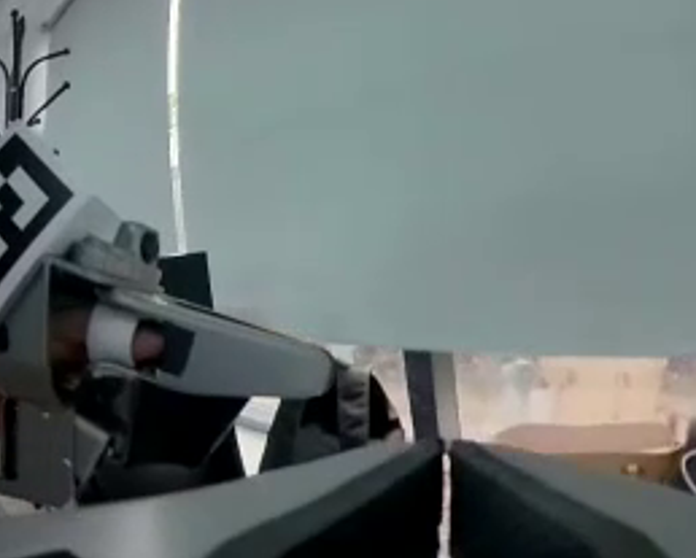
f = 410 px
How do the spot at (689, 109) and the spot at (381, 287) compare, which is closer to the camera?
Answer: The spot at (689, 109)
How much greater is the camera distance to the spot at (408, 52) than to the spot at (654, 254)?
Answer: 21.3 centimeters
depth check: the spot at (155, 125) vs the spot at (238, 308), which is farther
Answer: The spot at (155, 125)
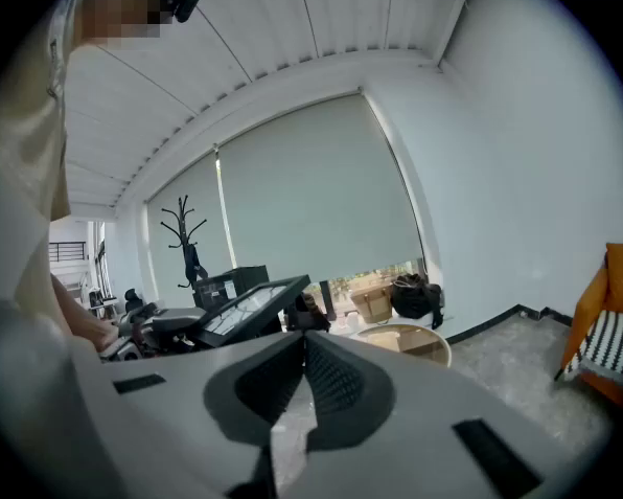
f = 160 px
How do the spot at (252, 276) and the spot at (327, 295) compare, which is closer to the camera?
Answer: The spot at (252, 276)
How much greater is the camera distance to the spot at (271, 273) than to the spot at (285, 282)?
Answer: 119.1 centimeters
depth check: the spot at (359, 142) vs the spot at (234, 163), which is farther
Answer: The spot at (234, 163)
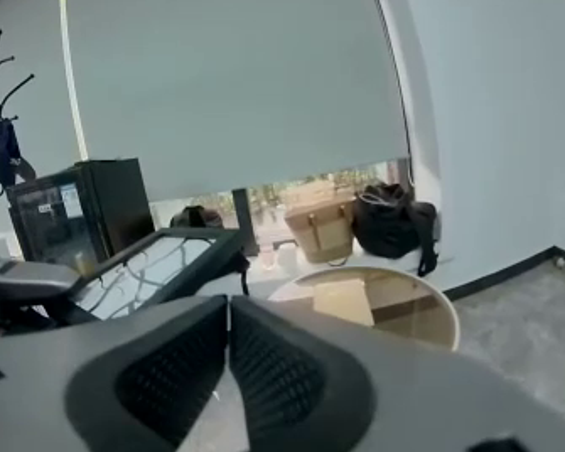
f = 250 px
How do the spot at (258, 12) and the spot at (75, 242) compare, which is closer to the camera?
Answer: The spot at (75, 242)
How much greater is the camera distance to the spot at (429, 91) than to the spot at (59, 235)?
Answer: 29.9 centimeters
depth check: the spot at (263, 144) vs the spot at (98, 236), which is farther
Answer: The spot at (263, 144)
